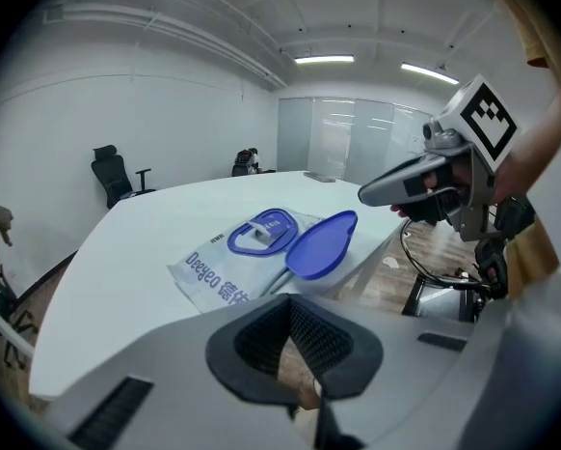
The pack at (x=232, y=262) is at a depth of 0.152 meters.
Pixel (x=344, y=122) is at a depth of 3.192 meters.
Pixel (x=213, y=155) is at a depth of 2.681 meters.
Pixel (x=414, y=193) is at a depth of 0.112 meters.
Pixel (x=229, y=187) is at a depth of 0.473 meters.
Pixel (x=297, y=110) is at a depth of 3.554 meters.
